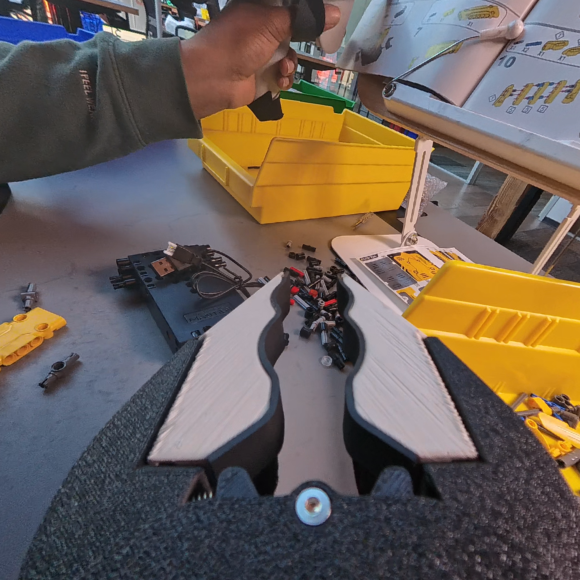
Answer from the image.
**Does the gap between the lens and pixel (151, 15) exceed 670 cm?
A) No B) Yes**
A

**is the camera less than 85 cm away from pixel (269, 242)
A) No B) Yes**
B

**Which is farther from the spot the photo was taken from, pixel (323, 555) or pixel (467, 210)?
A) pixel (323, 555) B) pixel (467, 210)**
B

